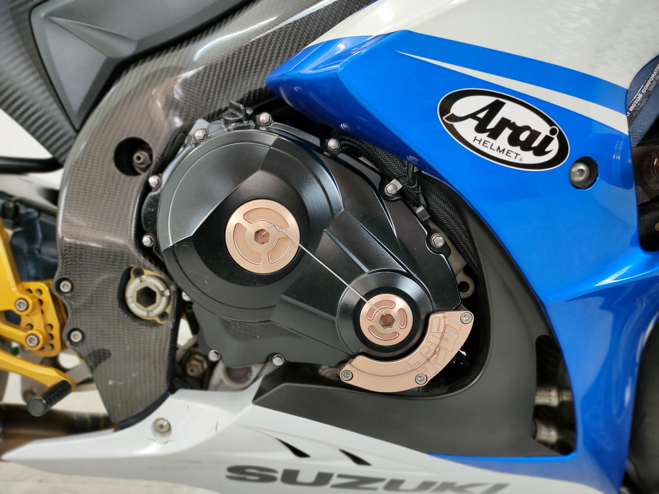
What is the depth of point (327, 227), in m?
0.48
